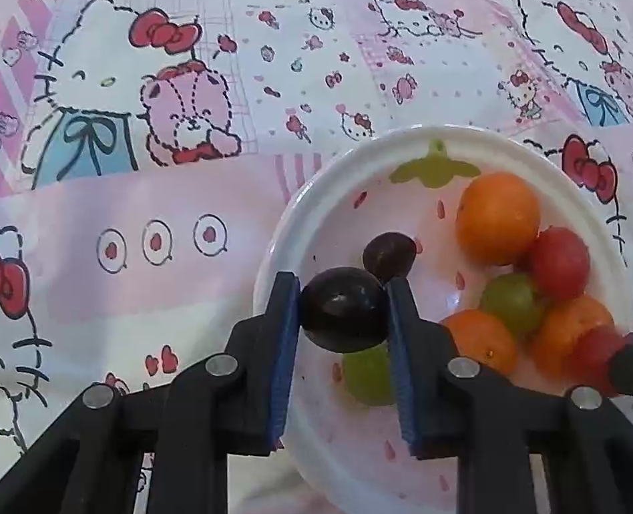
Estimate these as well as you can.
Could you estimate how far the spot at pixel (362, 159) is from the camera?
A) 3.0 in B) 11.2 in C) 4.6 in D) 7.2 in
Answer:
D
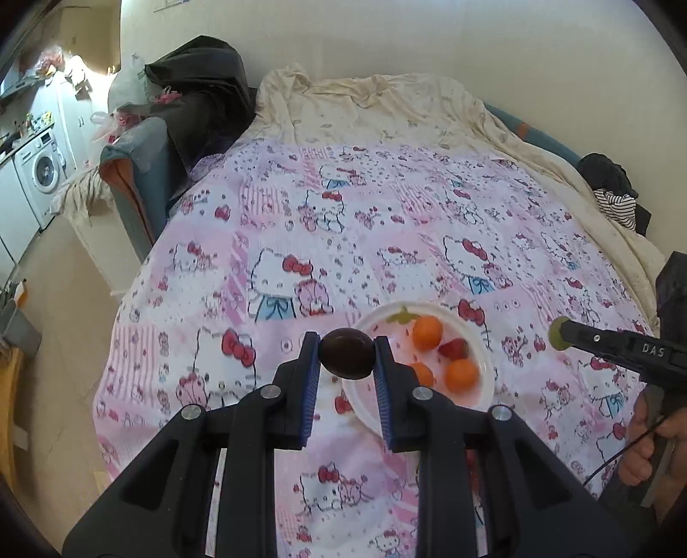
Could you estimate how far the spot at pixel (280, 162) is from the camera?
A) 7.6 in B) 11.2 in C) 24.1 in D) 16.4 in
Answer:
C
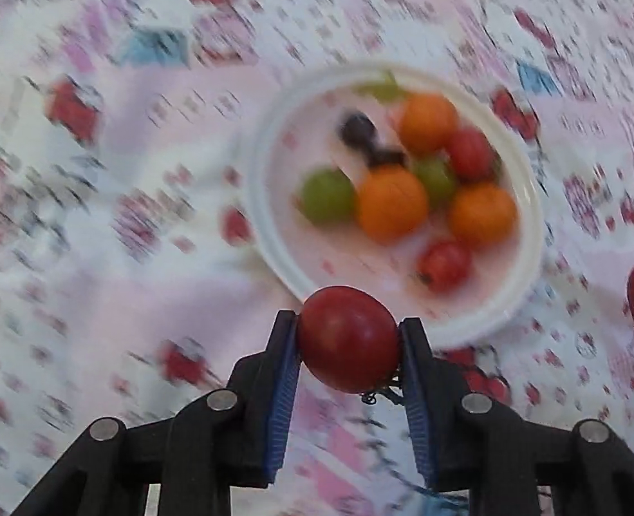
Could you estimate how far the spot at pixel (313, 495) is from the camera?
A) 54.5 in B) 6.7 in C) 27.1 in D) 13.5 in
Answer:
B
